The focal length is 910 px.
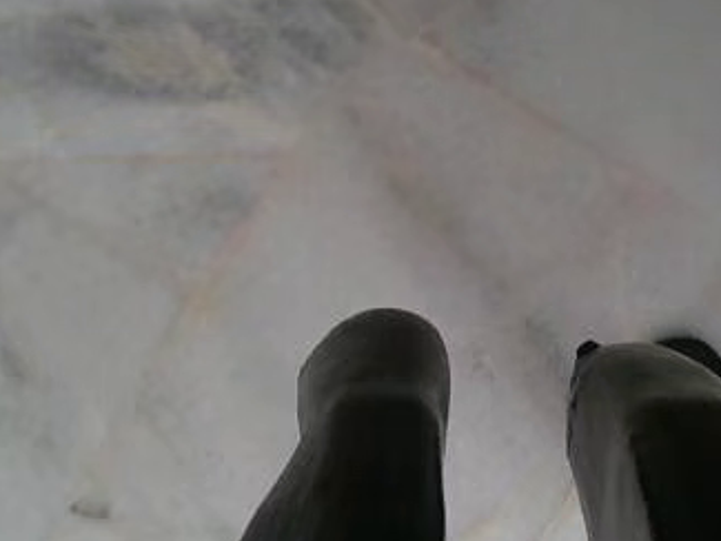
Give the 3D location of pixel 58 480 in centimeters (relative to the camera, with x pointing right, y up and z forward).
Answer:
(-22.8, -15.9, 70.4)

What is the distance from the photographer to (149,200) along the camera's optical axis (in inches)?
26.85

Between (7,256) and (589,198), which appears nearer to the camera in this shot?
(589,198)

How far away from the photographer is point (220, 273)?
0.670 meters

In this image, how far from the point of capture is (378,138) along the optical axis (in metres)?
0.643

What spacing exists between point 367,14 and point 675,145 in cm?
23.4

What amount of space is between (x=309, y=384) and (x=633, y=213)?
21.54 inches

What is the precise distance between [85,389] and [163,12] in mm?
287

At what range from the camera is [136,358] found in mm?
687

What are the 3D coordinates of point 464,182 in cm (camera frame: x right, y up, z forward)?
(7.3, 6.1, 63.0)

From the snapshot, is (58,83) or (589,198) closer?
(589,198)

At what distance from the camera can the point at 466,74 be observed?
62.9cm

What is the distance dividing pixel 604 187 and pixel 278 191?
231 millimetres

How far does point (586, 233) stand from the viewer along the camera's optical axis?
24.10 inches

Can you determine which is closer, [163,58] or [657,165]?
[657,165]

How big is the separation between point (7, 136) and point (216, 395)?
0.837 ft

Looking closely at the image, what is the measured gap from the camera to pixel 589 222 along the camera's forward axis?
0.612m

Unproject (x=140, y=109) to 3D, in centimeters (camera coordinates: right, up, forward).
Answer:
(-16.1, 11.9, 68.2)

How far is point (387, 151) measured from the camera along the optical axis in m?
0.641

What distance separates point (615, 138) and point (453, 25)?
0.452 feet

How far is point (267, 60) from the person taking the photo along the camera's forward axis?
0.660 m
